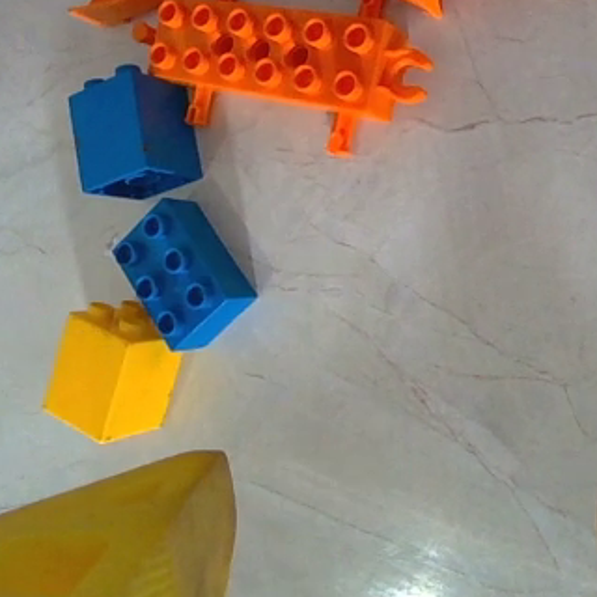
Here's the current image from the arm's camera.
If you rotated this photo by 180 degrees, would the square yellow lego @ (111, 387) be the higher of the two, compared with the blue lego @ (137, 144)?
yes
To drag a selection box from the center of the square yellow lego @ (111, 387) to the center of the blue lego @ (137, 144) in top-origin pixel coordinates, would the y displacement be positive or negative?
negative
